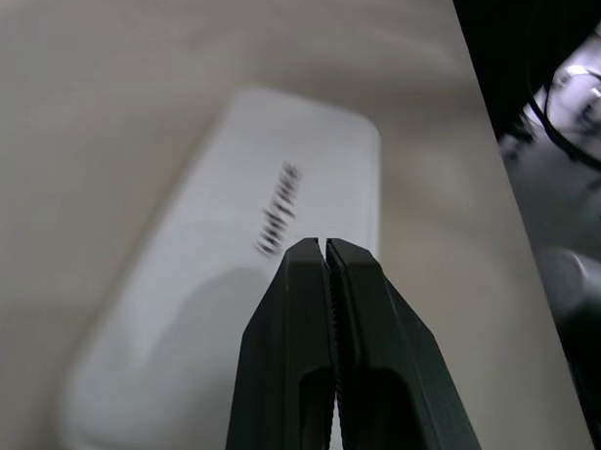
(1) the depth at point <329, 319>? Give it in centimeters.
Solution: In this image, the depth of point <329, 319> is roughly 6.5cm.
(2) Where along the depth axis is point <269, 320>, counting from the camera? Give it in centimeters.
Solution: Point <269, 320> is at a depth of 6.6cm.
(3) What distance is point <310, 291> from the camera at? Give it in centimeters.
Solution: Relative to the camera, point <310, 291> sits at a depth of 6.9cm.
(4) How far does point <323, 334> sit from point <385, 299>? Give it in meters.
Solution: The distance of point <385, 299> from point <323, 334> is about 0.014m.
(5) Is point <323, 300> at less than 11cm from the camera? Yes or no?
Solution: yes
